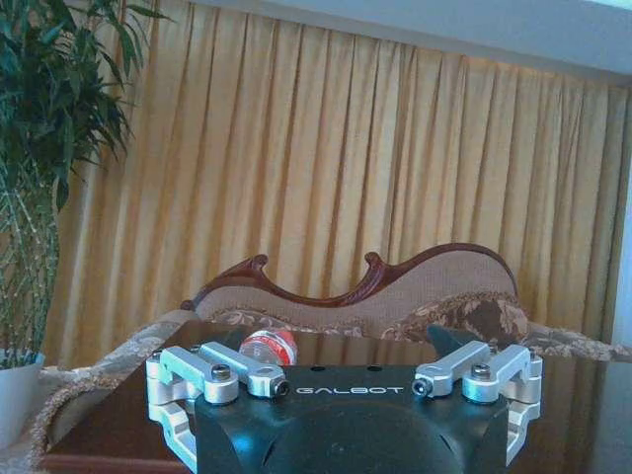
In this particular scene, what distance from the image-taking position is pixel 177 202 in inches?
92.15

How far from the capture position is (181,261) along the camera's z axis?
7.719ft

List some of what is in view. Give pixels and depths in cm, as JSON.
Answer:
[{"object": "bottle", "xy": [269, 347], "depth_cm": 40.9}]

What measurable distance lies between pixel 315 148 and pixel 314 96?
0.330m

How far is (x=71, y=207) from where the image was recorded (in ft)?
7.284

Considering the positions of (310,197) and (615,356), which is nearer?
(615,356)

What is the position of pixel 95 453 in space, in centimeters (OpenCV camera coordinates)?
(-16.0, 15.2, 27.7)

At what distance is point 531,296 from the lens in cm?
262.8

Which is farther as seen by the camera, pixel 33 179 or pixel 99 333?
pixel 99 333

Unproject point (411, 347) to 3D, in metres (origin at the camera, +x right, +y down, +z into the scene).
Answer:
(0.173, 0.194, 0.716)

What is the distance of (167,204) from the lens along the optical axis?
2.333 meters

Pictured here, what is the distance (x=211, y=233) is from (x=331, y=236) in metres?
0.737

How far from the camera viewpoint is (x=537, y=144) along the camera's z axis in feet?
8.768

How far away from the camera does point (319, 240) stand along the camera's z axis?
244.1cm

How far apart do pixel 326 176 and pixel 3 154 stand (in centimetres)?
159.5

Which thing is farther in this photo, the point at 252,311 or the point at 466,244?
the point at 466,244

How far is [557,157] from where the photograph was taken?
2.663 meters

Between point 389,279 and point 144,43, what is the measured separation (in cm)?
198.8
